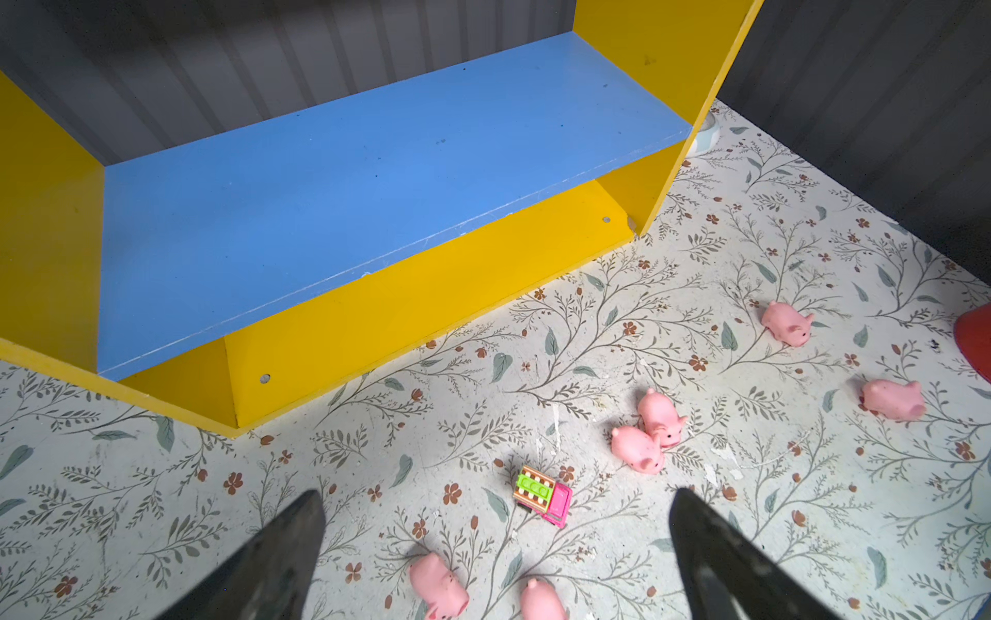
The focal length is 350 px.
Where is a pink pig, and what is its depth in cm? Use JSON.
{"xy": [435, 582], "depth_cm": 25.4}
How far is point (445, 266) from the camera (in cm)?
41.4
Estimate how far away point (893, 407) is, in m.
0.326
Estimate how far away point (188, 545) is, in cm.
29.0
